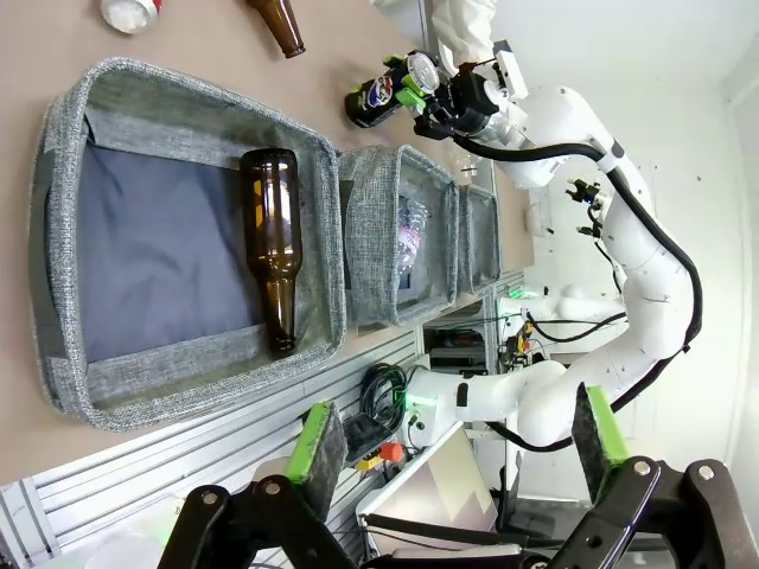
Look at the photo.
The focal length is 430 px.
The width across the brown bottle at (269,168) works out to 52 millimeters.
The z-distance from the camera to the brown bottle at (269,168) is 373 millimeters.
